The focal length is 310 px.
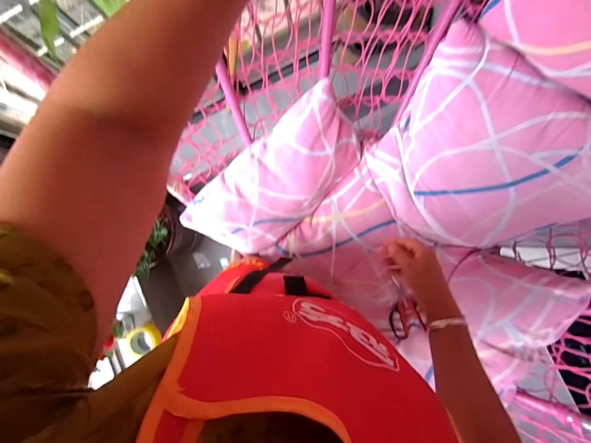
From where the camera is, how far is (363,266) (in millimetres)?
779

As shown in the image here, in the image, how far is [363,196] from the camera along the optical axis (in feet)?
2.526

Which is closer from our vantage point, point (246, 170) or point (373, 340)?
point (373, 340)

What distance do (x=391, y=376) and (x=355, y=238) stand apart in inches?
21.77

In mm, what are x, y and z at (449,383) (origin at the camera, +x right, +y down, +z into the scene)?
(190, 200, 388)

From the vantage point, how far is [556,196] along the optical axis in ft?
1.909

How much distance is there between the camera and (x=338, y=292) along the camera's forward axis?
773 millimetres

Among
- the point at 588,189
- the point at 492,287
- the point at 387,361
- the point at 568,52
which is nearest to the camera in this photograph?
the point at 387,361

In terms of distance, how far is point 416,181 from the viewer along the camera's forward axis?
2.359 ft

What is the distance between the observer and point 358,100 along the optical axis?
28.49 inches

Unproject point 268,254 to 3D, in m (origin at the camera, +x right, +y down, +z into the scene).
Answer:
(-0.069, 0.084, 0.788)

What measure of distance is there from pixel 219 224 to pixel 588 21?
0.675 metres

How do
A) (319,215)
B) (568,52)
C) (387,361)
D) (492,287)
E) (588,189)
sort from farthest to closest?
(319,215) → (492,287) → (588,189) → (568,52) → (387,361)

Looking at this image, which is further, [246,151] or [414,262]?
[246,151]

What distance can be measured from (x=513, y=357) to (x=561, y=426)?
127 millimetres

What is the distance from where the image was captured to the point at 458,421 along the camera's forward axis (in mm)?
358

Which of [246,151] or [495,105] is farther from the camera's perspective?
[246,151]

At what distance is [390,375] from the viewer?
241 millimetres

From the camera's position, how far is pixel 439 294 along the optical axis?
0.444 metres

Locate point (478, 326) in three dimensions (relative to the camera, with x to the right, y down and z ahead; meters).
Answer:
(0.371, 0.215, 0.644)

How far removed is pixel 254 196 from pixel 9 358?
1.949 feet

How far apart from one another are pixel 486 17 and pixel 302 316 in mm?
597

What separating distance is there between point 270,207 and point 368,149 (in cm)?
27.9
